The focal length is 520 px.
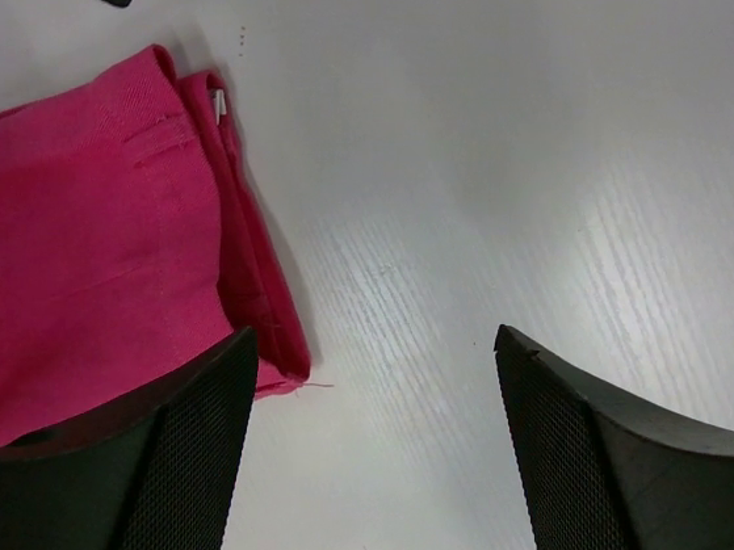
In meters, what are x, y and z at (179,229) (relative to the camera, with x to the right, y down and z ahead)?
(-0.098, -0.024, 0.270)

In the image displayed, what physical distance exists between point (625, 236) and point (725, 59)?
7.7cm

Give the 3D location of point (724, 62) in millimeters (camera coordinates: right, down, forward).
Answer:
(140, -83, 193)

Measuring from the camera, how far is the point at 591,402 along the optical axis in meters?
0.089

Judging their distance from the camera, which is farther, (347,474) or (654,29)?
(347,474)

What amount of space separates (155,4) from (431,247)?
0.612 ft

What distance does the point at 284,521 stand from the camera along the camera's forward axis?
0.314 metres

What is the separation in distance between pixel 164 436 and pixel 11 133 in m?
0.282

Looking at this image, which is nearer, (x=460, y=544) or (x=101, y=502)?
(x=101, y=502)

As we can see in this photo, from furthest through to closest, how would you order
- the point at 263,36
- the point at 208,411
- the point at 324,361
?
1. the point at 324,361
2. the point at 263,36
3. the point at 208,411

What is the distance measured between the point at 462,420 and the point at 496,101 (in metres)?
0.156

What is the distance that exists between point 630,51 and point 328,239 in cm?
15.7

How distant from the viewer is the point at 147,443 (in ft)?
0.266

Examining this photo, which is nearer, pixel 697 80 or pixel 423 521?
pixel 697 80

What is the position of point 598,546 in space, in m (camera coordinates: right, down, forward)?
(0.037, 0.043, 0.080)

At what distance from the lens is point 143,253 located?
0.284 m

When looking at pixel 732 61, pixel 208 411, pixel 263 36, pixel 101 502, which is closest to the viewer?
pixel 101 502

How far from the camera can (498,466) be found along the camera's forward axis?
26.3 cm

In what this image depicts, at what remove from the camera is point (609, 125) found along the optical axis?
211 mm

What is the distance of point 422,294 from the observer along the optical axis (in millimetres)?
254

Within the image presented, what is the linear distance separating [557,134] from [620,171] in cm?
3.1

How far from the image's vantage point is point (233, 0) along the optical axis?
0.810 feet

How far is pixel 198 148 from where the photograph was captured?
253 mm
